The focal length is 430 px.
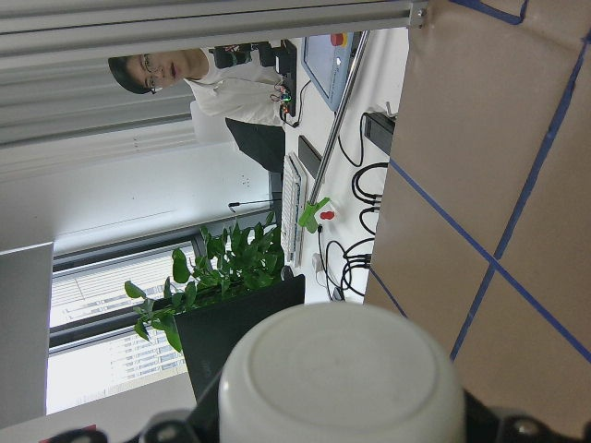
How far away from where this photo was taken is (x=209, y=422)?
11.4 cm

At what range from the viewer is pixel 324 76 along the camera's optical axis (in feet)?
3.059

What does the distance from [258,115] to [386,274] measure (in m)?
0.984

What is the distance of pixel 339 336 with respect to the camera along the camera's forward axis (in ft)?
0.403

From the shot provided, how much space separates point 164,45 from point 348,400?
1.339 feet

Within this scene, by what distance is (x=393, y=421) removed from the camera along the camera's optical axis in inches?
3.90

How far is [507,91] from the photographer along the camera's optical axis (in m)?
0.430

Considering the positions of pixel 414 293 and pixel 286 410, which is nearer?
pixel 286 410

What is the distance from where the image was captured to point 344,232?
1091mm

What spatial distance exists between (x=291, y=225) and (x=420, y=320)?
2.589ft

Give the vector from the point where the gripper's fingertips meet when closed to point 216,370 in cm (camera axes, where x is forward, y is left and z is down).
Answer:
(98.7, 22.8, 34.1)

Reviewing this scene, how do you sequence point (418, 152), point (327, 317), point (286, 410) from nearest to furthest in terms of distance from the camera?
point (286, 410) < point (327, 317) < point (418, 152)

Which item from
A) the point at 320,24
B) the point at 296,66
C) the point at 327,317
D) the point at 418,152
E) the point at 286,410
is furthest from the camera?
the point at 296,66

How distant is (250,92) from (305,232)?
1.684 feet

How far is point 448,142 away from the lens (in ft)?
1.742

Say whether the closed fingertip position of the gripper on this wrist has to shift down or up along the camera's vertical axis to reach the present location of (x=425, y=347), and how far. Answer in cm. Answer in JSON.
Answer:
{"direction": "up", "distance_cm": 2.3}

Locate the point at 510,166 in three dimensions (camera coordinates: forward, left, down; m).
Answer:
(0.449, -0.223, -0.058)

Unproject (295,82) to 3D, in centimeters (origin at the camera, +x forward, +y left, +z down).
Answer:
(117.7, 0.6, -38.1)

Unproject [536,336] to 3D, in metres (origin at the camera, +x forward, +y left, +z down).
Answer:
(0.468, -0.261, 0.126)

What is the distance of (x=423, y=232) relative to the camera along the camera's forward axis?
0.626 m

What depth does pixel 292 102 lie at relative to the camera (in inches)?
47.72

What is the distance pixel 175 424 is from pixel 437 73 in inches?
20.19

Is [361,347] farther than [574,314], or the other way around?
[574,314]

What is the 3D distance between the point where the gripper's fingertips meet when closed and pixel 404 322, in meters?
0.047

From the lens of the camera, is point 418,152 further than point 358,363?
Yes

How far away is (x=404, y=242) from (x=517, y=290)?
223mm

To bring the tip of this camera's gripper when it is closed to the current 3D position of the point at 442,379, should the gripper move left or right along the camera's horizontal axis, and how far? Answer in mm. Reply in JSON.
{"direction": "right", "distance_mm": 26}
